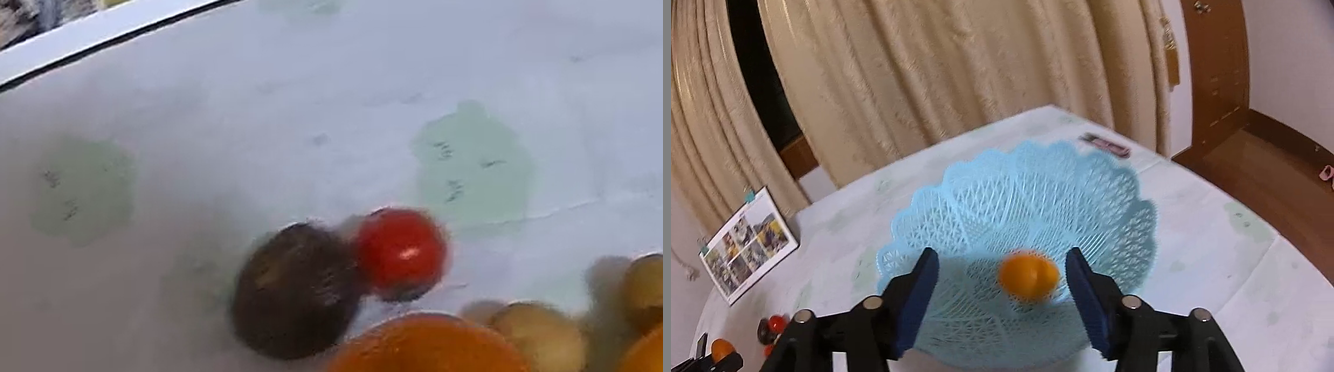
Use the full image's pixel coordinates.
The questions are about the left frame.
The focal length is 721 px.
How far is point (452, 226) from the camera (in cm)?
24.6
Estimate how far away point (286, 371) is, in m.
0.206
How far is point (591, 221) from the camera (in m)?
0.245
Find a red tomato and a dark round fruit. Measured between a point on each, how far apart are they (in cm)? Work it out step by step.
Red tomato: pixel (400, 251), depth ≈ 21.2 cm
Dark round fruit: pixel (296, 289), depth ≈ 19.9 cm
Gap across the image ≈ 3.0 cm
Depth gap = 21.2 − 19.9 = 1.3 cm
Straight-line distance = √(gap across the image² + depth gap²) = √(3.0² + 1.3²) = 3.3 cm
